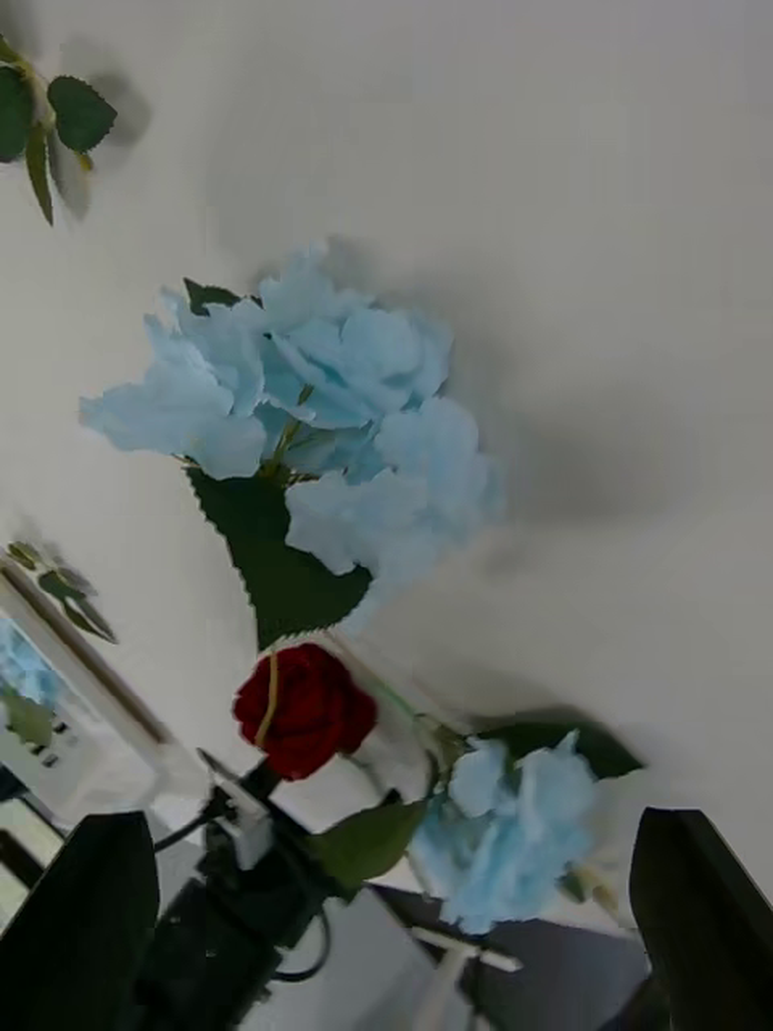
Q: Quick one: is the leaf at x=81, y=116 under 21 mm wide? Write 1 for yes and 0 for no.
A: 0
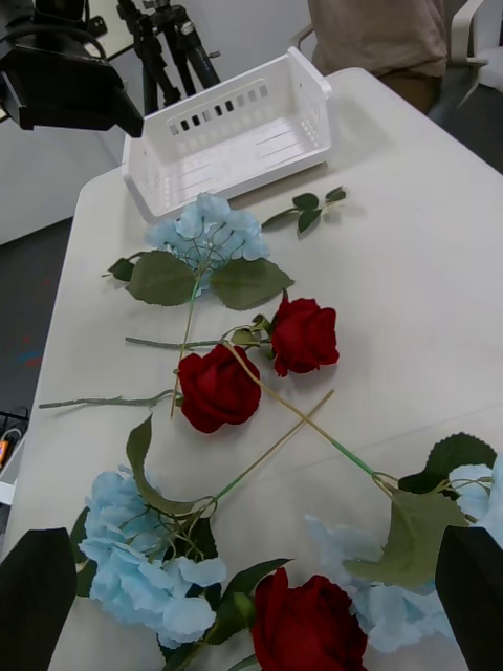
Q: Quick one: is the rose at x=303, y=333 under 30 mm wide? Write 1 for yes and 0 for no.
A: 0
